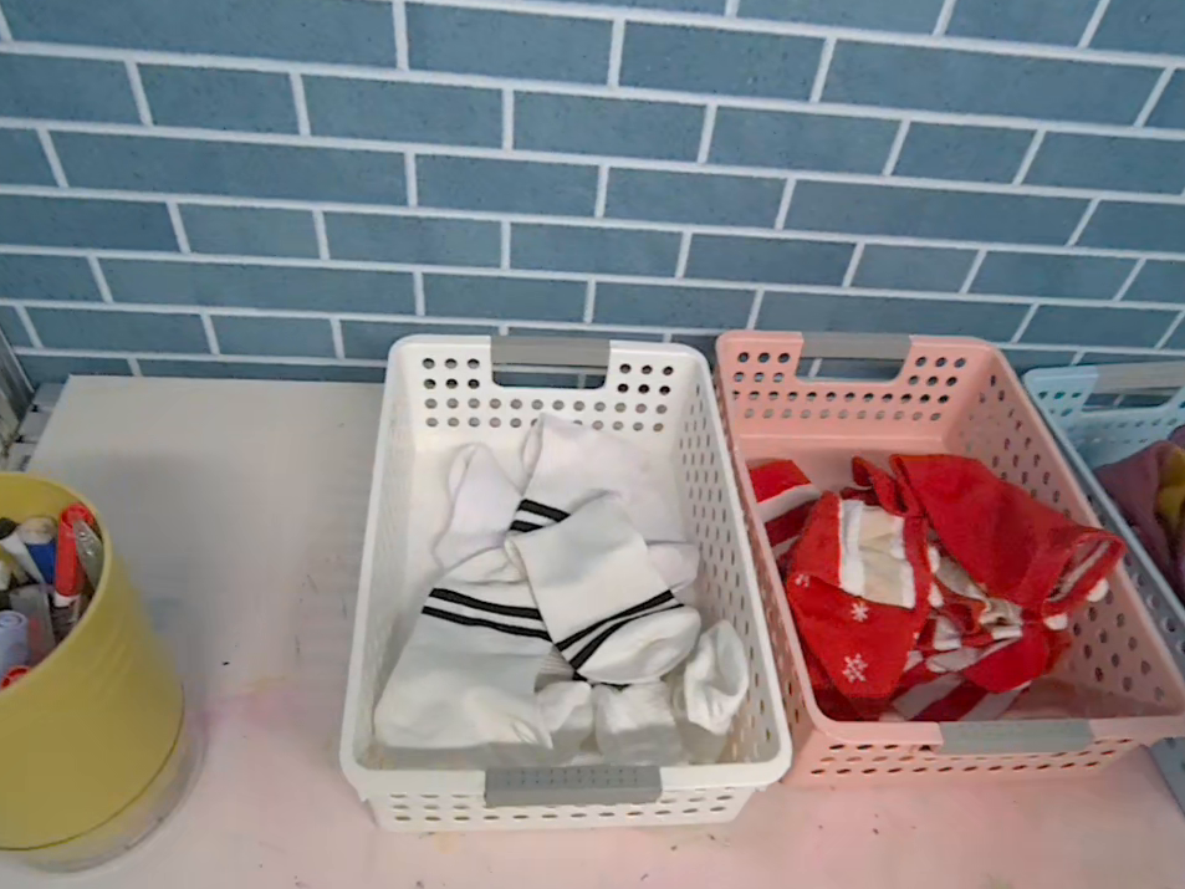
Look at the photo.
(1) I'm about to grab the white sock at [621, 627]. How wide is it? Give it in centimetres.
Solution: About 7.6cm, judging by the image.
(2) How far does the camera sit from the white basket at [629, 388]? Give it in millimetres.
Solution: The depth is 597mm.
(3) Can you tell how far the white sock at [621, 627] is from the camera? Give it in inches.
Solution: It's roughly 19.8in from the lens.
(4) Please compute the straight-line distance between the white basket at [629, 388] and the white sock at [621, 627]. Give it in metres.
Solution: That's roughly 0.175m.
